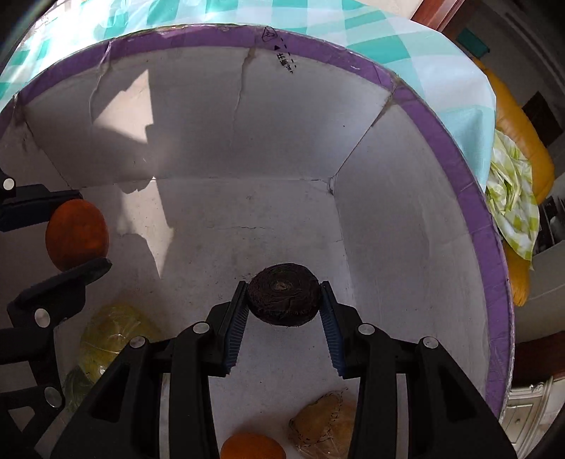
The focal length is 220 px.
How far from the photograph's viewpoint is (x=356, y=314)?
89 mm

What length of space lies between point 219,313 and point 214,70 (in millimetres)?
125

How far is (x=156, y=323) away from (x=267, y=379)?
0.269 ft

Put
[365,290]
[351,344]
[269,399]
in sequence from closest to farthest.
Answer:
[351,344] < [269,399] < [365,290]

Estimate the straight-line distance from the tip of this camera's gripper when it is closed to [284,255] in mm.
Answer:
34

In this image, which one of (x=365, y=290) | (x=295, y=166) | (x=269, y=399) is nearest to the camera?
(x=269, y=399)

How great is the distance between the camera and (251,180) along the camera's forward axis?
0.553 feet

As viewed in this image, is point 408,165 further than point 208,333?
Yes

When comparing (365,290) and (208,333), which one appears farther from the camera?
(365,290)

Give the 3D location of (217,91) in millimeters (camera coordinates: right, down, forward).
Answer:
(-39, -83, 103)

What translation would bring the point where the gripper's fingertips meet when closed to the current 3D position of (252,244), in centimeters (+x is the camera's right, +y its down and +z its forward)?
(-2.3, -2.9, 2.3)

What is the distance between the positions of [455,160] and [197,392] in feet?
0.45

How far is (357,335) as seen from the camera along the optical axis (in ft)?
0.24

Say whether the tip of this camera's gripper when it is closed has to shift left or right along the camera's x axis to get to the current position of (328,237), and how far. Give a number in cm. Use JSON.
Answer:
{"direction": "right", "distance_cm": 3.4}

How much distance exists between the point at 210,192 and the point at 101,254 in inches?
3.80

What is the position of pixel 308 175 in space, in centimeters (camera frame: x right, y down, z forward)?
(2.0, -4.9, 17.7)

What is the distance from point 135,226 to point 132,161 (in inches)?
1.92

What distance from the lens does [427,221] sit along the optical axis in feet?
0.31

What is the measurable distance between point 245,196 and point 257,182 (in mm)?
16

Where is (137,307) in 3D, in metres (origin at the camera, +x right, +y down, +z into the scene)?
(-0.097, 0.049, 0.115)

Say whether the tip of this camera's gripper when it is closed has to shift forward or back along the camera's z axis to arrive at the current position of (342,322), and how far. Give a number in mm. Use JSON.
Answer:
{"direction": "back", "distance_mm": 47}

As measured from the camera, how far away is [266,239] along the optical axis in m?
0.16

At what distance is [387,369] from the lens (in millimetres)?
53

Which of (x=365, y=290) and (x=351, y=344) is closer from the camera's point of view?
(x=351, y=344)

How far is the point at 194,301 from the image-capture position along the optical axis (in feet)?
0.42

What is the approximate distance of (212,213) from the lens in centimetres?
15.2

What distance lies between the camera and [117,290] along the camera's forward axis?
0.374 feet
